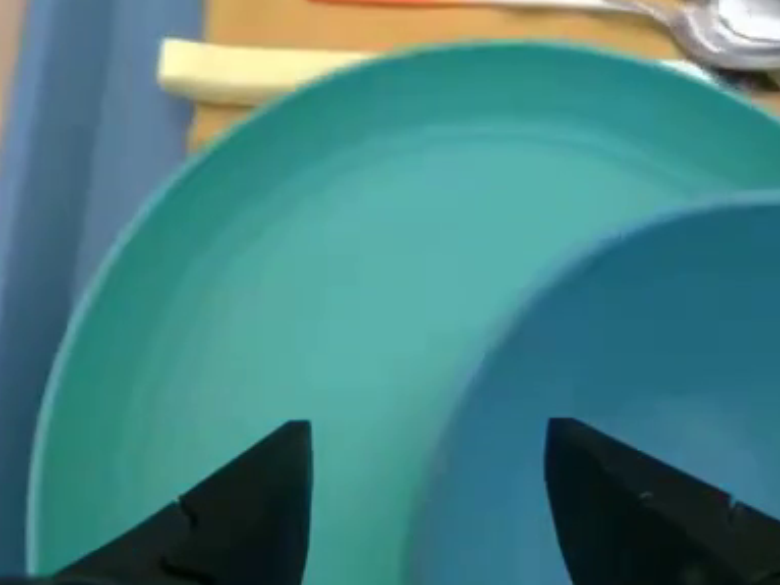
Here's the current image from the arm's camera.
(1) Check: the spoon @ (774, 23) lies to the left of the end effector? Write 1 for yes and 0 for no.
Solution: 0
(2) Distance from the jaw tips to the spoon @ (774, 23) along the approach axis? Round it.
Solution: Around 14 centimeters to go.
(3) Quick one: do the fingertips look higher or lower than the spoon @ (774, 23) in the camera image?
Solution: In the camera image, the fingertips appear lower than the spoon @ (774, 23).
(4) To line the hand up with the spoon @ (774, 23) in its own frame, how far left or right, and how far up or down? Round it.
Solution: Shift 13 centimeters to the right and 8 centimeters up.
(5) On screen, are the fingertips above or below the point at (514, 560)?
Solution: The fingertips appear above the point at (514, 560) in the image.
